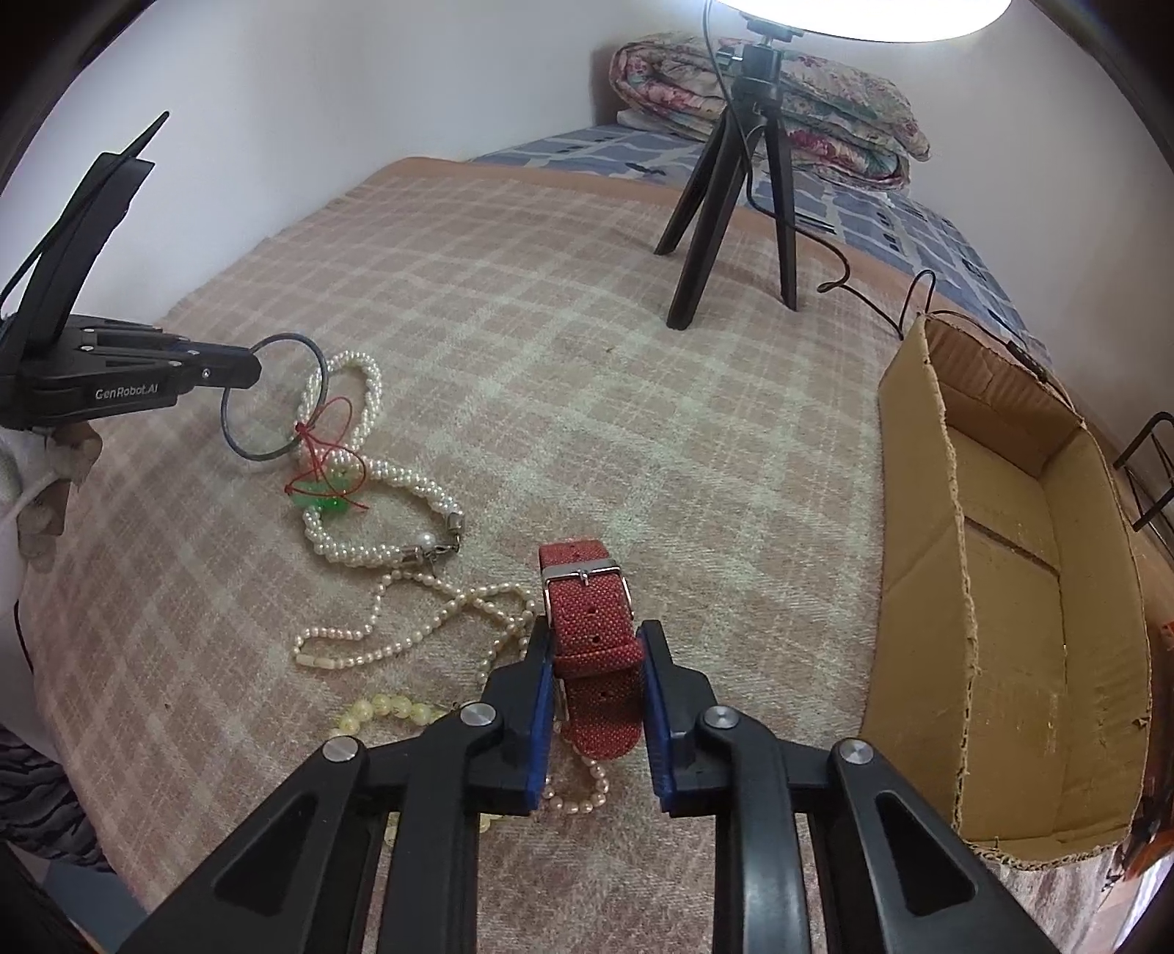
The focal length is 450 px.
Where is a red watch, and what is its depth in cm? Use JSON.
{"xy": [585, 588], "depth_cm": 10.4}
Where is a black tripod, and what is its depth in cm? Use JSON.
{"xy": [719, 173], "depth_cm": 20.8}
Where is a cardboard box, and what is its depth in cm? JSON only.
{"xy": [972, 494], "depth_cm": 18.9}
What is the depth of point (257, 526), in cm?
17.0
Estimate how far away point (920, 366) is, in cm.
16.3
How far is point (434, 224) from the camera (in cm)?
34.4
